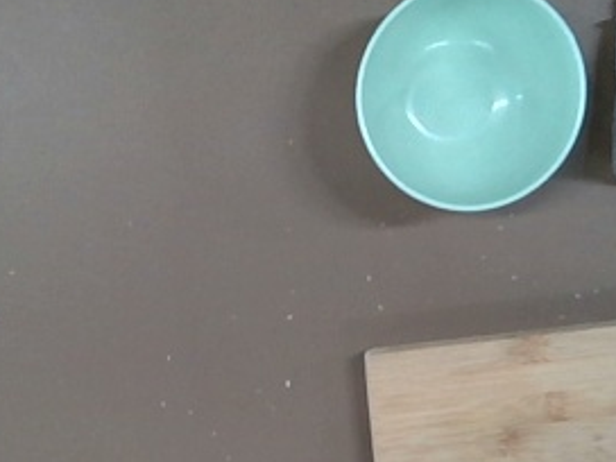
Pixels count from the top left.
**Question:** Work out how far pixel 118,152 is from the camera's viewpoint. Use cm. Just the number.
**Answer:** 51.1

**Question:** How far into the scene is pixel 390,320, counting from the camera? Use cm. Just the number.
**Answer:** 52.6

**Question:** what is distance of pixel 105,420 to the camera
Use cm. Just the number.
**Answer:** 52.5

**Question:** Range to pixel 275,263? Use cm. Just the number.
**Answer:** 52.0

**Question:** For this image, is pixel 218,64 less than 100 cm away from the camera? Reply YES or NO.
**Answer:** YES

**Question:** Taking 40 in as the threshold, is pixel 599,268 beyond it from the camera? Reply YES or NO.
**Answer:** NO

